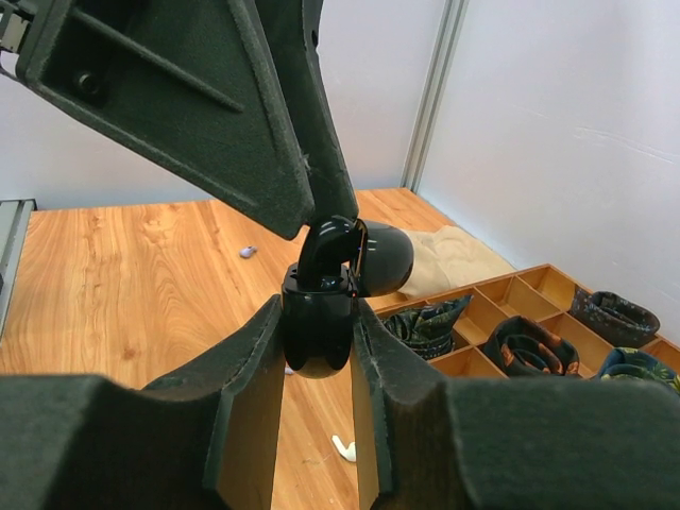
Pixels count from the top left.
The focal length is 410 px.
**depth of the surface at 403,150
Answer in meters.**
0.917 meters

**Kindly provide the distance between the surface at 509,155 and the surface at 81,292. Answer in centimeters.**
68.4 centimeters

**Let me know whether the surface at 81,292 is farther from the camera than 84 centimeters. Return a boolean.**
false

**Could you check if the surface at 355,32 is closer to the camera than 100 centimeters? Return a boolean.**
true

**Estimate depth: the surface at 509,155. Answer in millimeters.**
718 millimeters

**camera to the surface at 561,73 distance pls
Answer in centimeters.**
61.7 centimeters

